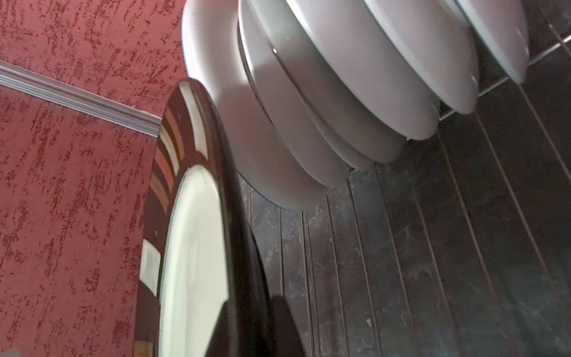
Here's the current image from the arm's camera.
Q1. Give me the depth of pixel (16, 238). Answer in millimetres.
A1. 689 millimetres

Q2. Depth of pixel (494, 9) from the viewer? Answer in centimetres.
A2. 16.5 centimetres

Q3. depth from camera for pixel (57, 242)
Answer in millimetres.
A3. 729 millimetres

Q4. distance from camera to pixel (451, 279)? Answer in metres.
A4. 0.292 metres

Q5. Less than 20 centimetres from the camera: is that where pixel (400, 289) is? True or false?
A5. False

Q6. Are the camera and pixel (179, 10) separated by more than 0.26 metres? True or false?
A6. True

